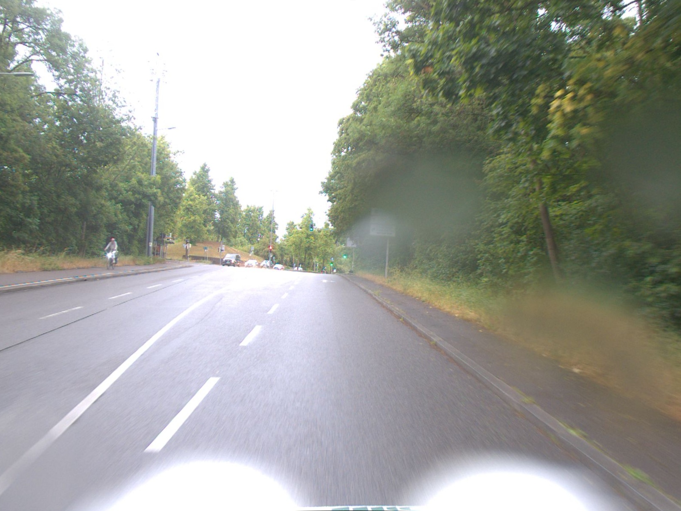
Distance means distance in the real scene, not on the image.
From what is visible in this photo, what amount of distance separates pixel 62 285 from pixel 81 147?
53.0 ft

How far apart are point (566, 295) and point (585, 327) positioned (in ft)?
10.4

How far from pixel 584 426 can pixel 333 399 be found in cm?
266

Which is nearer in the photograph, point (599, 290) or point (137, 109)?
point (599, 290)

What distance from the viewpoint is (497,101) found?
1163cm

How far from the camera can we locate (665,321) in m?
9.97

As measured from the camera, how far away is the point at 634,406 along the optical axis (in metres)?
6.60

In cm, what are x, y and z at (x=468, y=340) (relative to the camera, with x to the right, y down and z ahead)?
(215, 136, 1149)

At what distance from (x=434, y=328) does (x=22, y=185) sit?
2683cm

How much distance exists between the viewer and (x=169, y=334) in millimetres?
12196

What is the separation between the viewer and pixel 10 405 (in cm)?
671

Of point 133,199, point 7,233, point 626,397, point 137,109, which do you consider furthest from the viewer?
point 133,199

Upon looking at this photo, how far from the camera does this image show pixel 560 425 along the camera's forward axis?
19.4 ft

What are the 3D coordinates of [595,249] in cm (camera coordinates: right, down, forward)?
(478, -10, 1282)

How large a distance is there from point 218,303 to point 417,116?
1121 cm

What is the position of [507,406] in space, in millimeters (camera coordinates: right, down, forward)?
(1694, 1468, 6978)

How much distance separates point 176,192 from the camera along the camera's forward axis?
6620cm

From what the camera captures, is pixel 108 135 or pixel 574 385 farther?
pixel 108 135

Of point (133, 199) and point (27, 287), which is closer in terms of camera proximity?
point (27, 287)

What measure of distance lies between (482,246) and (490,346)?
10.2 meters

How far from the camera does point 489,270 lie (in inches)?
802

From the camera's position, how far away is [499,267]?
19.9m

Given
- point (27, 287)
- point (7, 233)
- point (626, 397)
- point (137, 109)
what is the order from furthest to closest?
point (137, 109)
point (7, 233)
point (27, 287)
point (626, 397)
